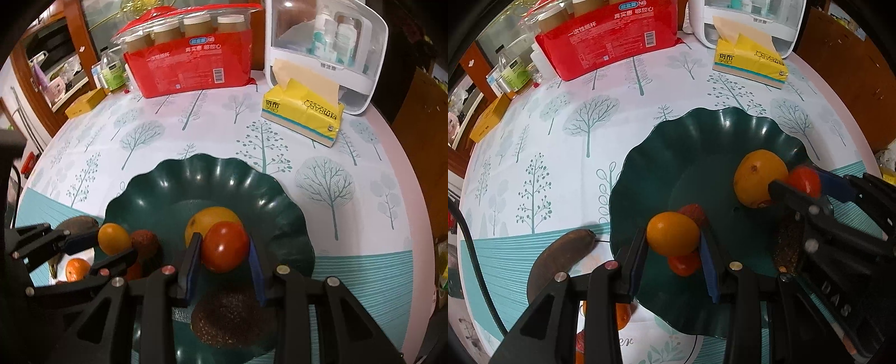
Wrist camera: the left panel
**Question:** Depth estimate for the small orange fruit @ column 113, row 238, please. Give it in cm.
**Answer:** 12.7 cm

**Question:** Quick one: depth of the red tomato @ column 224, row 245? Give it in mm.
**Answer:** 100 mm

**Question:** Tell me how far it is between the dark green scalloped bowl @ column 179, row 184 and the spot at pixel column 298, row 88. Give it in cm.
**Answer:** 23.5 cm

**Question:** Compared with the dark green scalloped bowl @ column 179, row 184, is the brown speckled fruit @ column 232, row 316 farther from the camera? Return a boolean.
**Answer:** false

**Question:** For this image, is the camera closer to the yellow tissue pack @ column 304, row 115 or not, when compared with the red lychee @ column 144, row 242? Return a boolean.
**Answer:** false

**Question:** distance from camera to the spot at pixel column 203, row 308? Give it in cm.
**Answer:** 10.5 cm

